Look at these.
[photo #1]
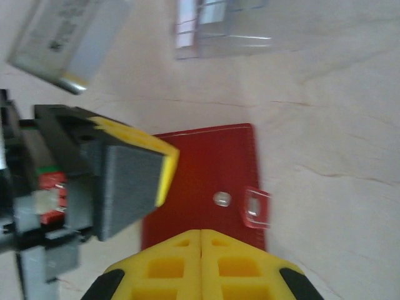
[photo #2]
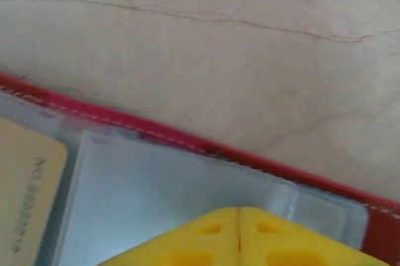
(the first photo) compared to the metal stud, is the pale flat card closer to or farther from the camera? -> closer
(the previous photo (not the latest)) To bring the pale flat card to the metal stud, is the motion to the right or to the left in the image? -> right
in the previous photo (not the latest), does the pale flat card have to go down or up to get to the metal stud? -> down
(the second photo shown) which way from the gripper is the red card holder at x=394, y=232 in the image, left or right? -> right
